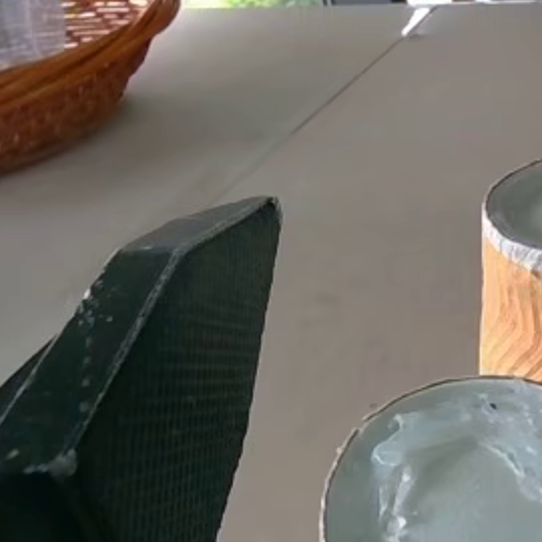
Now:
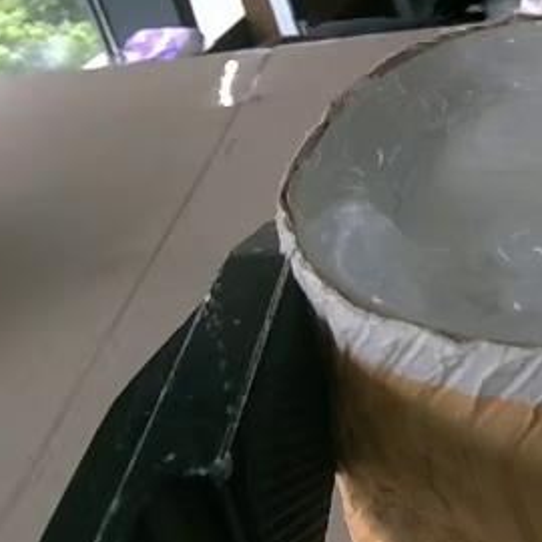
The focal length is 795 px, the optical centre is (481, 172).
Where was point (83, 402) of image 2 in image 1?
hidden
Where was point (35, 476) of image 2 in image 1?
hidden
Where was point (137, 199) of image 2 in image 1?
[295, 94]
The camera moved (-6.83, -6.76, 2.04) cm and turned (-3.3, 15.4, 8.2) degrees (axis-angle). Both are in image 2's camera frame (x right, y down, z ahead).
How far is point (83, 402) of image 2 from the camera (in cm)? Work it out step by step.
Match in image 1: hidden, so can't triangulate
Depth ~ 32.0 cm
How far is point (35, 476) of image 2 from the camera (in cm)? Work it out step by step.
Match in image 1: hidden, so can't triangulate
Depth ~ 29.2 cm
